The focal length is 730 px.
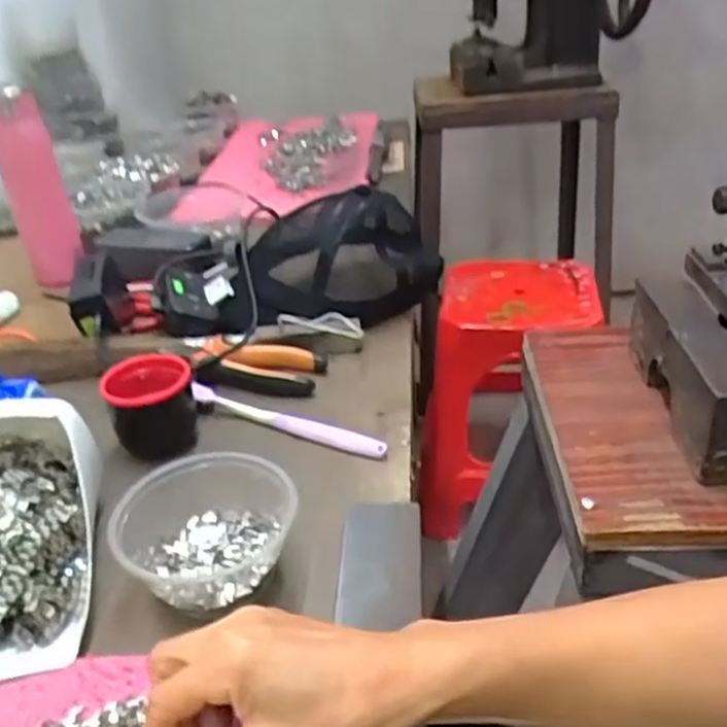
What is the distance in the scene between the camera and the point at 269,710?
301 mm

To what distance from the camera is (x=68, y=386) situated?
0.676m

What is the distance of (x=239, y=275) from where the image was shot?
2.389 feet

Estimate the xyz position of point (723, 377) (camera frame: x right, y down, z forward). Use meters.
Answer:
(0.256, 0.010, 0.520)

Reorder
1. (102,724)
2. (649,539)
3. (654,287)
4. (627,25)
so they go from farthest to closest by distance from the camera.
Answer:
(627,25)
(654,287)
(649,539)
(102,724)

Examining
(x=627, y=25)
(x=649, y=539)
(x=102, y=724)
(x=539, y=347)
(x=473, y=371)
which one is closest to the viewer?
(x=102, y=724)

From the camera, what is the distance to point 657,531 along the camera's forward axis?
1.682ft

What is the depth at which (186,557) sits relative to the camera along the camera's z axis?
1.479ft

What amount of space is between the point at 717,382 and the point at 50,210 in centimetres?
71.4

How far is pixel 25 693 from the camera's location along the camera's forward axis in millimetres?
378

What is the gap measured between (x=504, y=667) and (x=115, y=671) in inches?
8.08

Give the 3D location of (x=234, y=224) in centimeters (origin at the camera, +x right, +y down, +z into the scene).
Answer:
(-16.1, -17.3, 91.2)

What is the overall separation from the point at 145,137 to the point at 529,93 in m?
0.859

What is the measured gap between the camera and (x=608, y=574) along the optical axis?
0.528 metres

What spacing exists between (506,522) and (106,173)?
27.90 inches

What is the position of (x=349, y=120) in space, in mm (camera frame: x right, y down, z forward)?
(-25, -443, 1337)

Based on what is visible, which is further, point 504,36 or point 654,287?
point 504,36

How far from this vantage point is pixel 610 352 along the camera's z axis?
721 millimetres

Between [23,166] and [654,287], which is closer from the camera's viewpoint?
[654,287]

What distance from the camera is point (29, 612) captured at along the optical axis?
1.344ft

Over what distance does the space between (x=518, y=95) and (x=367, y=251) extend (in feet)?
3.285

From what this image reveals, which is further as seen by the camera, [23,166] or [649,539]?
[23,166]

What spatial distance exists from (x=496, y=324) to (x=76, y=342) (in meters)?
0.781
